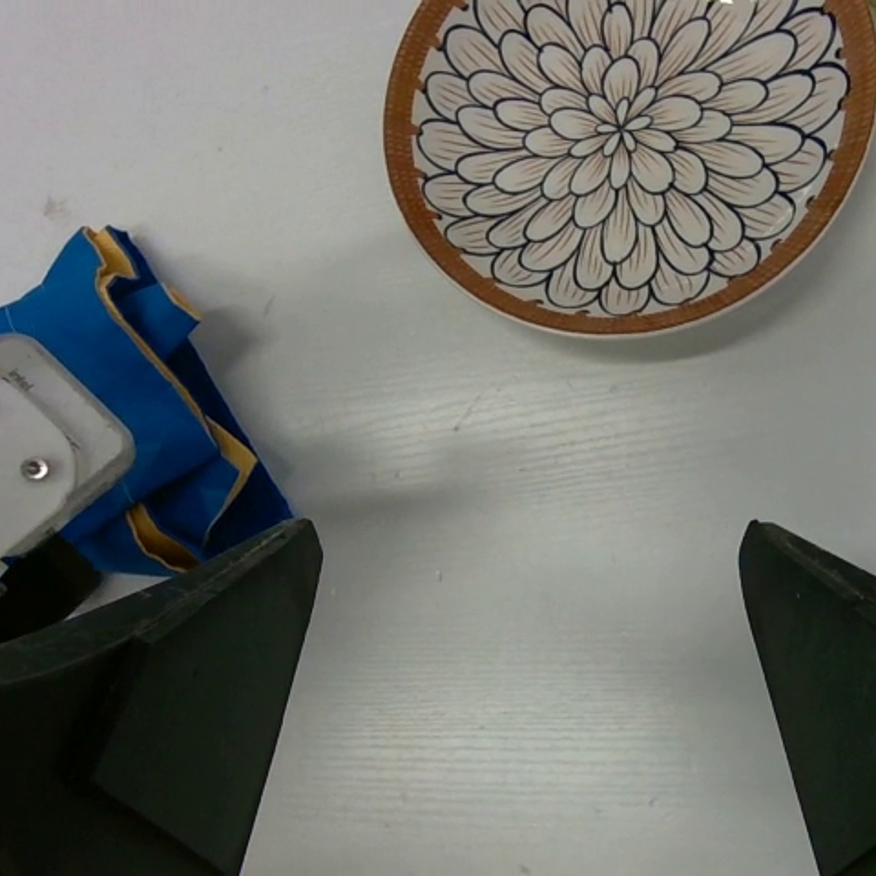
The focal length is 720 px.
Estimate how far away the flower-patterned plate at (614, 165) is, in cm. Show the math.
Physical size ≈ 19.1 cm
Edge pixels: (389, 167), (858, 167)
Apparent size = 858 - 389 = 469 px
Distance from the camera = focal length · physical size / apparent size = 720 · 19.1 / 469 = 29.3 cm
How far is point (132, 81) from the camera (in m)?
0.39
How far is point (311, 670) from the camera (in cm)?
33.5
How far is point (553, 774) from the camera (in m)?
0.31
